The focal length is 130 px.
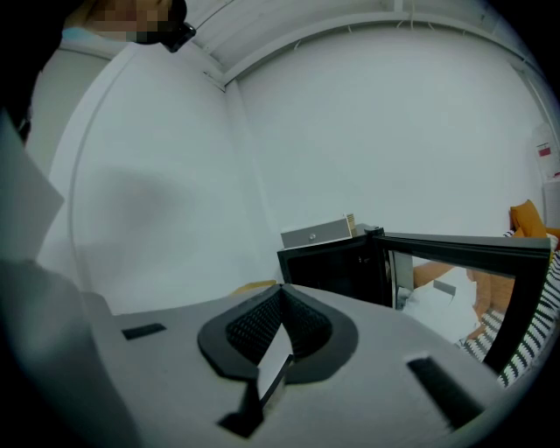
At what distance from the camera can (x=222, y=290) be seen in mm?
594

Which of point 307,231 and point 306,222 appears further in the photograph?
point 306,222

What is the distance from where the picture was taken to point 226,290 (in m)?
0.612

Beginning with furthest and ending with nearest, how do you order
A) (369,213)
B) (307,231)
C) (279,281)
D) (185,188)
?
(279,281) → (369,213) → (185,188) → (307,231)

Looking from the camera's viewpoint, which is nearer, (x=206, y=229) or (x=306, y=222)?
(x=206, y=229)

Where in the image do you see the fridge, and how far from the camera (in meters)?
(337, 268), 0.489 meters

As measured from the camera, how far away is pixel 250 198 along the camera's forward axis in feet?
2.934

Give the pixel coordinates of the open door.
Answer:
(472, 248)

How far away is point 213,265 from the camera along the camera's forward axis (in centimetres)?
59.2

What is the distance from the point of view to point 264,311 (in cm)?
8.0

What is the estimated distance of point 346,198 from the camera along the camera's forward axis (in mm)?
688

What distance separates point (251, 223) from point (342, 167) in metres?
0.674

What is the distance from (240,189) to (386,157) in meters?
0.947

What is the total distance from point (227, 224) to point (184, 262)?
1.073 ft

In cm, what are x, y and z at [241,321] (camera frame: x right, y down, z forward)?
(-2.1, 5.5, 6.1)

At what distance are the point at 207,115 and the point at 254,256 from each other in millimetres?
1094

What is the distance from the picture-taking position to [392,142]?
1.806 ft

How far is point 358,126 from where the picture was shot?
0.621 m

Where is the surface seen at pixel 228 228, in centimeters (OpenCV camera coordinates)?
(-30.4, 3.9, 74.0)

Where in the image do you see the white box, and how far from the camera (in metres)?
(317,232), 0.439 metres
